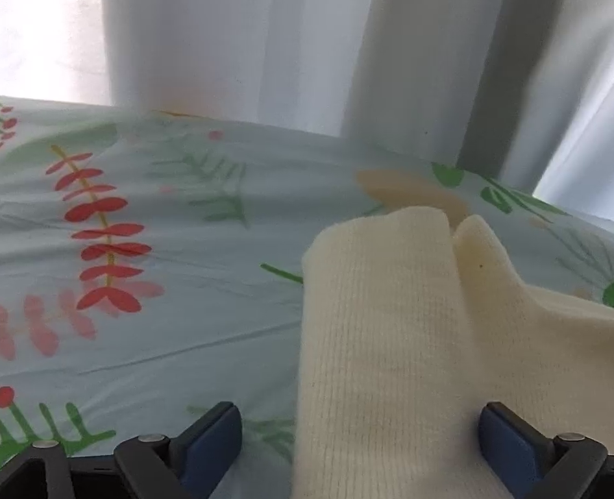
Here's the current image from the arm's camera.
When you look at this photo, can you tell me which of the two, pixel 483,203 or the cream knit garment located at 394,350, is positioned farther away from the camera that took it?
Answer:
Farther: pixel 483,203
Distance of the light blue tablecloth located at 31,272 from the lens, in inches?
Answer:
It's about 8.1 inches away.
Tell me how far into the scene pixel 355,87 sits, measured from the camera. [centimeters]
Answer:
Its depth is about 30.5 centimeters.
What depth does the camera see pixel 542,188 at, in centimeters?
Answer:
Somewhere near 32.6 centimeters.
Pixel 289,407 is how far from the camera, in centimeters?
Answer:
Estimated at 16.9 centimeters.
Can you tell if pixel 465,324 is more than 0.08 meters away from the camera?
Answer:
Yep
